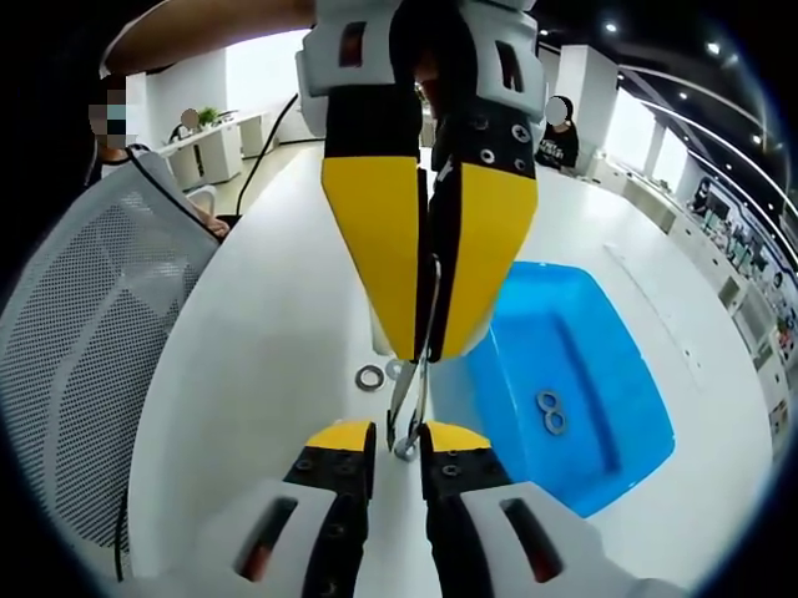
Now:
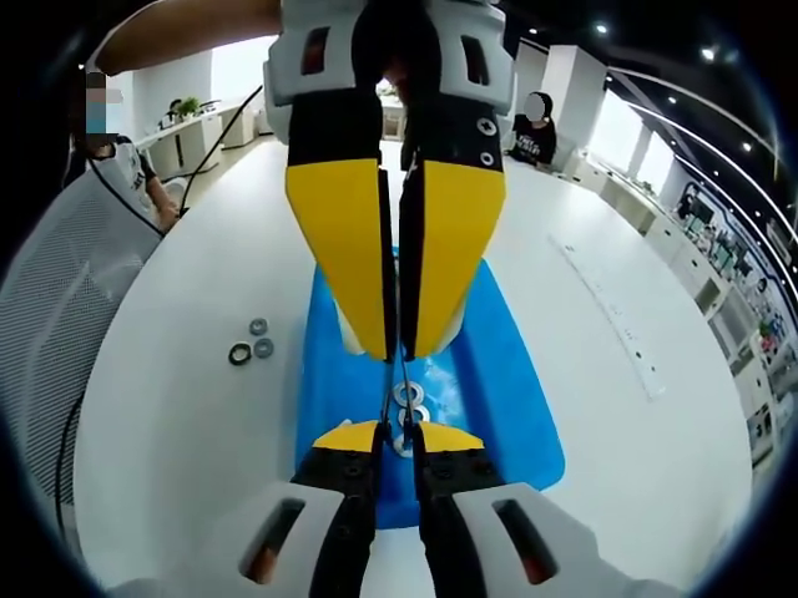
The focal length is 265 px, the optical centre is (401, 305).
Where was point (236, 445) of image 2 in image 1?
[389, 481]
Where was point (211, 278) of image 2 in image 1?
[302, 290]
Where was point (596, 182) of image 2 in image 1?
[617, 183]
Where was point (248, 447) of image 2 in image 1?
[405, 480]
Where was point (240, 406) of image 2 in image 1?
[385, 437]
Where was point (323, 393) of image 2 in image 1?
[482, 409]
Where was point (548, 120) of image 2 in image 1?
[569, 123]
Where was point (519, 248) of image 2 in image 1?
[587, 259]
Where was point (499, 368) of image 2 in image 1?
[614, 369]
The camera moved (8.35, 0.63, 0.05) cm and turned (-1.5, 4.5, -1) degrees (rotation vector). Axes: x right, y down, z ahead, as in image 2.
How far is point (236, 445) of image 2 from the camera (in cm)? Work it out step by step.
Match in image 1: (389, 481)
Lens distortion: too large to triangulate
Depth by eye ~ 12.2 cm
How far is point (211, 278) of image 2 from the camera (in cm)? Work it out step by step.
Match in image 1: (302, 290)
Lens distortion: too large to triangulate
Depth by eye ~ 20.8 cm
